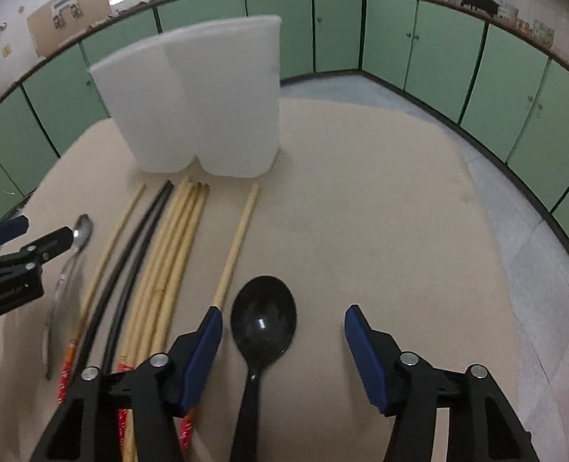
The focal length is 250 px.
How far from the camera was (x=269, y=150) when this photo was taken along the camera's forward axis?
187 millimetres

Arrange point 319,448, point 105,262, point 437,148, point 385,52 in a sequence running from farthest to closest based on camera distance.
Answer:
point 385,52
point 437,148
point 105,262
point 319,448

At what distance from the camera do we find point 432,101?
1.23m

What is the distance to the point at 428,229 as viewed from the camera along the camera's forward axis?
16.9 cm

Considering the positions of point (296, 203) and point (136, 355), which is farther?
point (296, 203)

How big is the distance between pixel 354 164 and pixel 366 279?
0.366 ft

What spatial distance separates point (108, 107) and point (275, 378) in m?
0.23

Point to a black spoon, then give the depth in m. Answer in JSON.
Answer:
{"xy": [261, 335], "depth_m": 0.121}

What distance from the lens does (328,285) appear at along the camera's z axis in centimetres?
14.8

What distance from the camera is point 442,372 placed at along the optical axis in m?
0.07

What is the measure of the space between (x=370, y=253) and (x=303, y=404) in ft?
0.34

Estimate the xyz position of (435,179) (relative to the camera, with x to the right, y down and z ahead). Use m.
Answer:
(0.139, -0.050, 0.202)

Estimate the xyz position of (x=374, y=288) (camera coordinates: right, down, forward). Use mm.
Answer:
(55, 35, 145)

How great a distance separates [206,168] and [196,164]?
0.079ft

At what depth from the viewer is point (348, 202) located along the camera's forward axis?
18.7 centimetres

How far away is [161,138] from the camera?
18.2 centimetres

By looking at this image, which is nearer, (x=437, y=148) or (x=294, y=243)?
(x=294, y=243)

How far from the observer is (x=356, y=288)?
0.478 feet
